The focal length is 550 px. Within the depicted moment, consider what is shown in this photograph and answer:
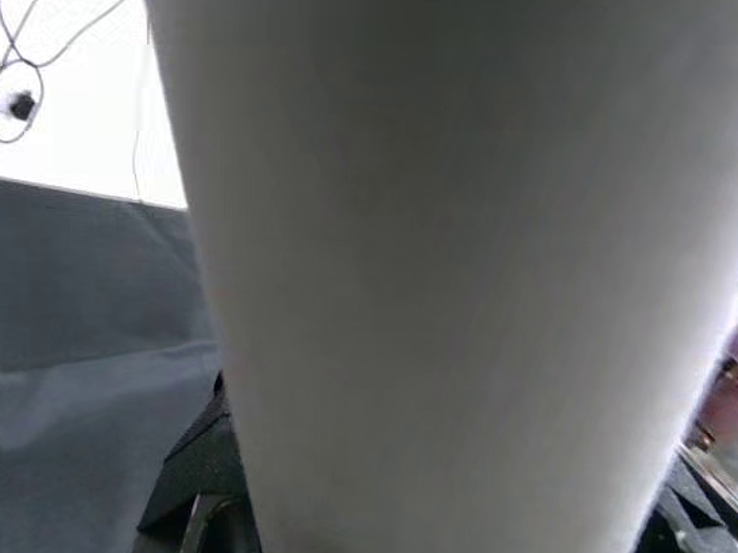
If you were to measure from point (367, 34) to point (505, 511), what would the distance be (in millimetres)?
43

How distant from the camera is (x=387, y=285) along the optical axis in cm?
3.9

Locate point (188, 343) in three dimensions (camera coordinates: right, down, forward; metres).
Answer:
(-0.092, 0.034, 0.270)

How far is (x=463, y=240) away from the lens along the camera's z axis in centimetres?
3.8

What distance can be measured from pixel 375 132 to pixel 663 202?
0.81 inches

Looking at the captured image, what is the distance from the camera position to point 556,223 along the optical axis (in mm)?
39

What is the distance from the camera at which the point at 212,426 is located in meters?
0.07

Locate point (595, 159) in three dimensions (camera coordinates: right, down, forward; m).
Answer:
(0.015, -0.008, 0.037)

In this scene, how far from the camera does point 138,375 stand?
0.754 feet

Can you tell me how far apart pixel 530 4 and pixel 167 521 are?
0.198ft

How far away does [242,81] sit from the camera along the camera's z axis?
0.122 feet

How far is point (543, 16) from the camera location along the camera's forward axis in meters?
0.03

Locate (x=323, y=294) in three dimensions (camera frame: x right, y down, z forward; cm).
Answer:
(-0.4, 0.1, 4.1)

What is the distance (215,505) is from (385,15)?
53 millimetres

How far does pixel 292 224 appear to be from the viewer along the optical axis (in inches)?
1.56

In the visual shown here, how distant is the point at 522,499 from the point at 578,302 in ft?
0.07

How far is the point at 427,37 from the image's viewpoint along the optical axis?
0.03 metres
